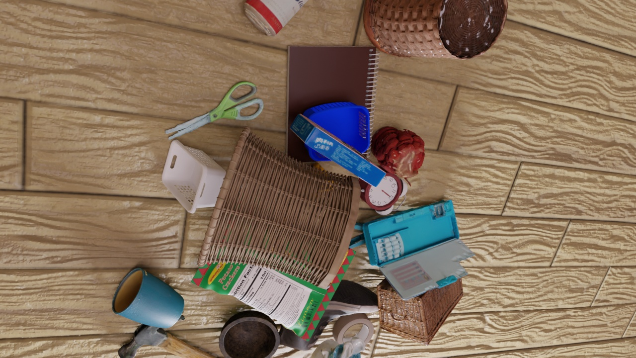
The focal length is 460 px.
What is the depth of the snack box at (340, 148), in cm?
74.6
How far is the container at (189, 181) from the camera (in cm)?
74.5
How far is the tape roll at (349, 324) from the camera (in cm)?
106.5
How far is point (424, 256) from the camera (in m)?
0.92
